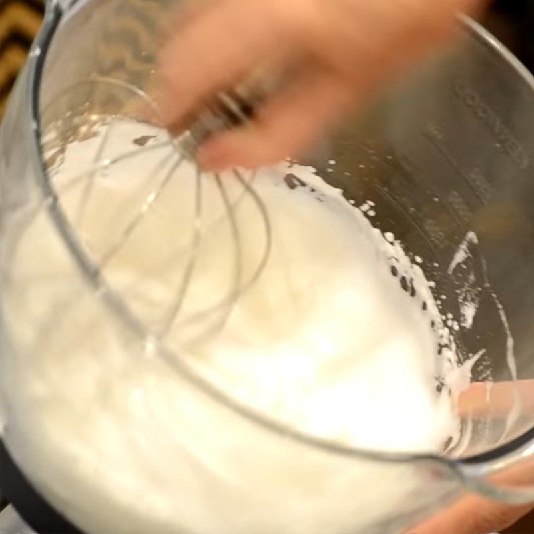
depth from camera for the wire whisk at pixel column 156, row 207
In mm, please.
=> 512 millimeters
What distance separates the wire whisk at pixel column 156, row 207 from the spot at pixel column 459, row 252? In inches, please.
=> 4.4 inches
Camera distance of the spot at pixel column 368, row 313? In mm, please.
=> 529 millimeters
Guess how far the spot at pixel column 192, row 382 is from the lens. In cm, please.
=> 36.9 centimeters
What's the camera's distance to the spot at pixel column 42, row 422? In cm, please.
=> 41.3 centimeters
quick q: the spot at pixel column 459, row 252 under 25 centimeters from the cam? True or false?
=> false
